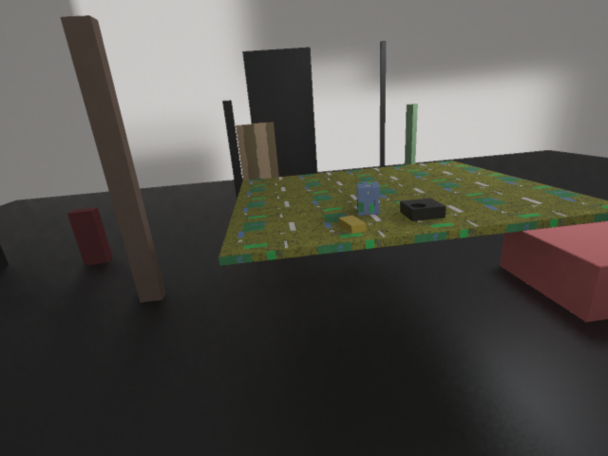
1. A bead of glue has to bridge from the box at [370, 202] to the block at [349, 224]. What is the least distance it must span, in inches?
3.1
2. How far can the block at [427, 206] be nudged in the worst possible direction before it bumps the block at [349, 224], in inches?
6.5
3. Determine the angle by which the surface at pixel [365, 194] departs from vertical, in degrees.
0
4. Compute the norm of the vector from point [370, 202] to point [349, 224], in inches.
7.1
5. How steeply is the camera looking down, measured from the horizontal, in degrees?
20
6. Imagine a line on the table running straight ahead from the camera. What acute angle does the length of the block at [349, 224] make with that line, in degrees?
17
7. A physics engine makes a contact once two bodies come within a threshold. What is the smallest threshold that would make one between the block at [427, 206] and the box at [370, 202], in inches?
2.8
